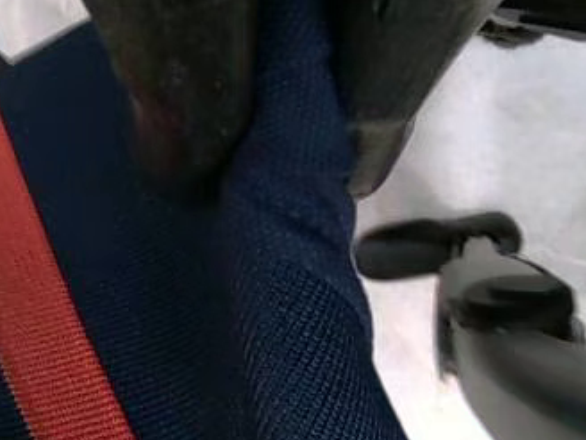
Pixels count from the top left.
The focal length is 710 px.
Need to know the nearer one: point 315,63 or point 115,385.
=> point 315,63
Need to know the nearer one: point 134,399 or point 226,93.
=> point 226,93
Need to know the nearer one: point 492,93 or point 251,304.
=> point 251,304
